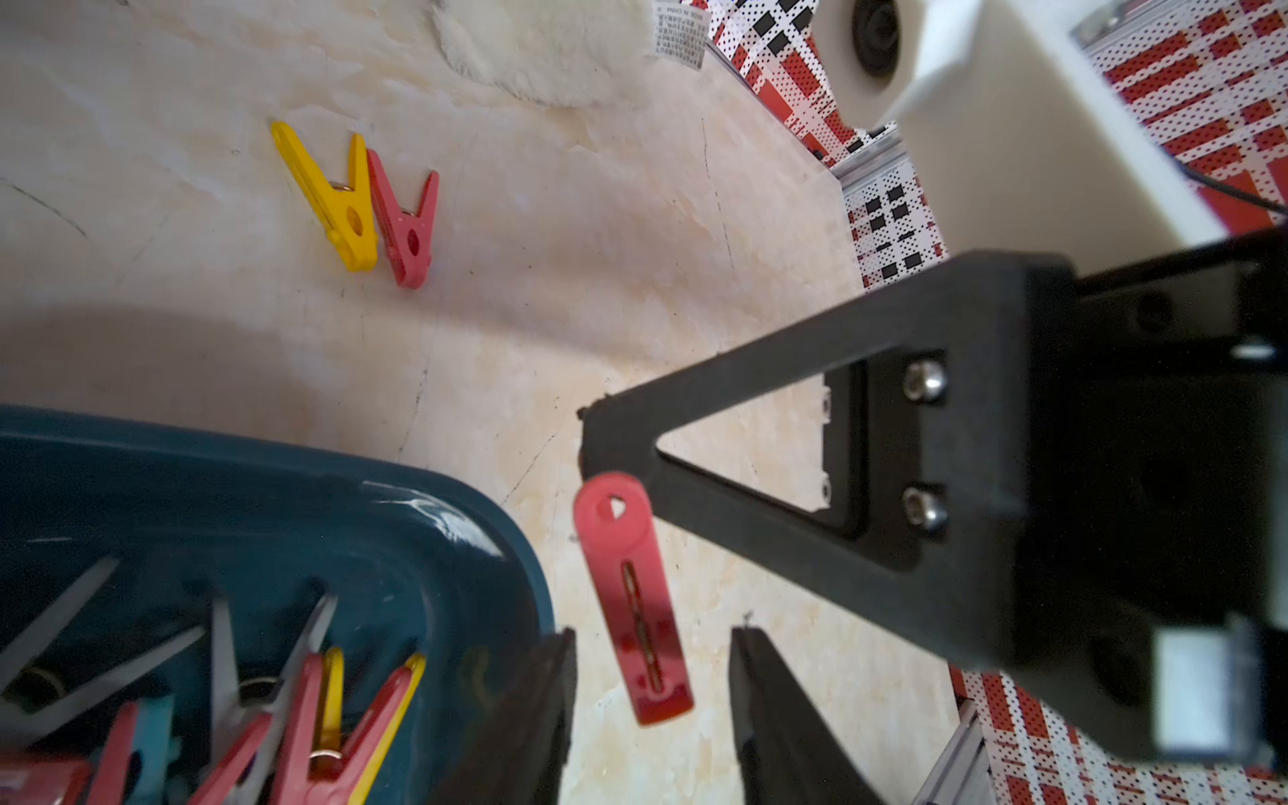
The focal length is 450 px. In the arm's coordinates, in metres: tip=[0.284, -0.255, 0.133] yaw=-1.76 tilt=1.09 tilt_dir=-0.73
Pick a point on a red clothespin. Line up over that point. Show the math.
Red clothespin: at (630, 600)
Going straight down, the gripper lands at: (450, 631)
Error right in the image ≈ -0.019 m (measured in the arm's xy plane; from this camera angle, the point appears right of the landing spot)
Error up in the image ≈ 0.010 m
Image right, in the arm's axes = (cos(yaw), sin(yaw)) = (cos(-1.76), sin(-1.76)) = (-0.188, -0.982)
Image up, in the arm's axes = (-sin(yaw), cos(yaw)) = (0.982, -0.188)
Move = error right · image right + error up · image up = -0.019 · (-0.188, -0.982) + 0.010 · (0.982, -0.188) = (0.013, 0.017) m
Target = tip + move = (0.284, -0.255) + (0.013, 0.017) = (0.297, -0.238) m
Distance to move = √(0.013² + 0.017²) = 0.021 m
Lined up already (within 0.02 m)? 0.021 ≥ 0.02, so no
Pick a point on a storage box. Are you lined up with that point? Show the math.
Storage box: at (453, 487)
Going straight down, the gripper lands at: (450, 631)
Error right in the image ≈ -0.025 m
Error up in the image ≈ 0.037 m
Image right, in the arm's axes = (cos(yaw), sin(yaw)) = (cos(-1.76), sin(-1.76)) = (-0.188, -0.982)
Image up, in the arm's axes = (-sin(yaw), cos(yaw)) = (0.982, -0.188)
Move = error right · image right + error up · image up = -0.025 · (-0.188, -0.982) + 0.037 · (0.982, -0.188) = (0.041, 0.018) m
Target = tip + move = (0.284, -0.255) + (0.041, 0.018) = (0.325, -0.237) m
Distance to move = √(0.041² + 0.018²) = 0.045 m
Lined up (within 0.02 m)? 0.045 ≥ 0.02, so no
